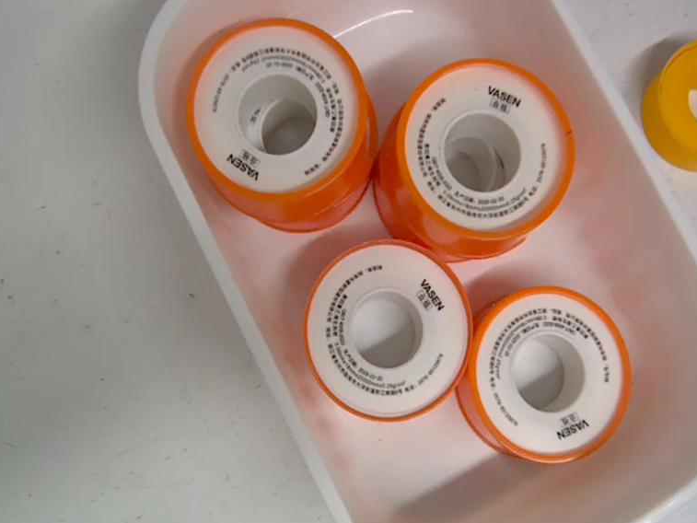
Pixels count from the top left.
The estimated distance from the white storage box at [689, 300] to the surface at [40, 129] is 29 centimeters.
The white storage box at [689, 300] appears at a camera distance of 24 centimeters.
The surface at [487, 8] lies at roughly 28 centimeters from the camera.
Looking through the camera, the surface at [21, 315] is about 28 centimeters away.
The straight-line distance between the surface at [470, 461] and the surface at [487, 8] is 19 centimeters.
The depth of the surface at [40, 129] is 29 centimeters.
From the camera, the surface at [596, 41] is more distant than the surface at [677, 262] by 8 centimeters.
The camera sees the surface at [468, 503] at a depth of 27 centimeters.
